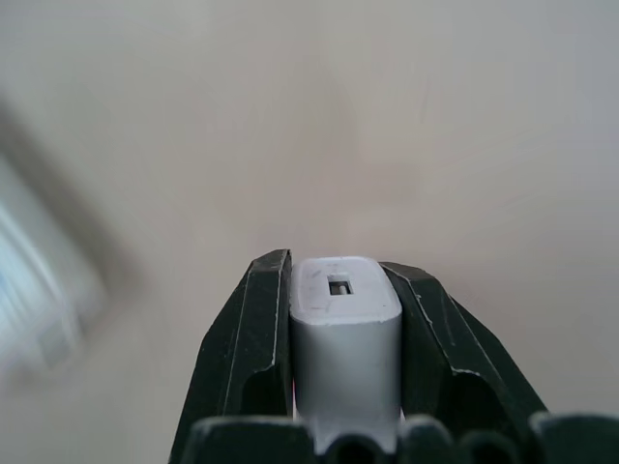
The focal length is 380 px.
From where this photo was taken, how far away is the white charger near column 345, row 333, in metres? 0.070
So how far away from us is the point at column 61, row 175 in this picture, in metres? 0.153
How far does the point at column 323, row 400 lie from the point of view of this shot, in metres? 0.075
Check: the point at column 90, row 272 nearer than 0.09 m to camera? no
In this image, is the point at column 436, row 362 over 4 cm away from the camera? yes
